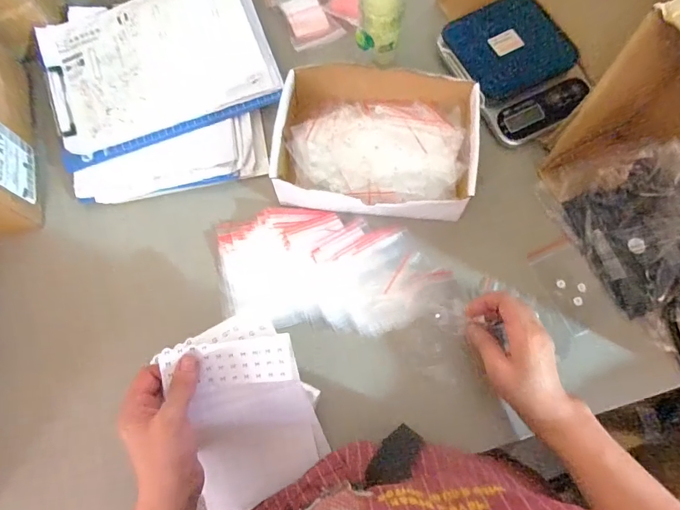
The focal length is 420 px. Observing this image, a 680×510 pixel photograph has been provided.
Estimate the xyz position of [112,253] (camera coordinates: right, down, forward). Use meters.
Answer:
(-0.285, 0.000, 0.524)

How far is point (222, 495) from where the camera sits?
0.42 metres

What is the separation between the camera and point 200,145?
0.56 metres

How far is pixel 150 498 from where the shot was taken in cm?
32.1

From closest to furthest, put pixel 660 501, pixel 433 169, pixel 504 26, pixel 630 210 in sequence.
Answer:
pixel 660 501
pixel 630 210
pixel 433 169
pixel 504 26

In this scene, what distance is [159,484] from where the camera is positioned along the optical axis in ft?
1.07

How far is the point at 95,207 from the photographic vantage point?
543 millimetres

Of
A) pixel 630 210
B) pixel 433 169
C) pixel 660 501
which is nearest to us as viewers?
pixel 660 501

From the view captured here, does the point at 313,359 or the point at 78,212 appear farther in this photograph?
the point at 78,212

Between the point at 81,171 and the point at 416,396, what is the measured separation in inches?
20.05

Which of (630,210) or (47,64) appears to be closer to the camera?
(630,210)

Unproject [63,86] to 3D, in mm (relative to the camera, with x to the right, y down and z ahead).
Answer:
(-378, -229, 583)

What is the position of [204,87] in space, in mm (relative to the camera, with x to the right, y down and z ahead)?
(-181, -221, 568)

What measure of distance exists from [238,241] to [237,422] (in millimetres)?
212

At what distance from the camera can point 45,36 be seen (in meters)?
0.60

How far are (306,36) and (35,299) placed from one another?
509 millimetres

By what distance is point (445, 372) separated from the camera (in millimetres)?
470

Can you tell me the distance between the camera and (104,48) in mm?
599

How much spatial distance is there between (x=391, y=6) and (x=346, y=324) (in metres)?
0.39

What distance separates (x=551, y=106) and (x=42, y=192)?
2.222ft

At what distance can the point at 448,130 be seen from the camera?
546mm

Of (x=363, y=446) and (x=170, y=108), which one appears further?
(x=170, y=108)

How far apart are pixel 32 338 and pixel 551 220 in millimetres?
652
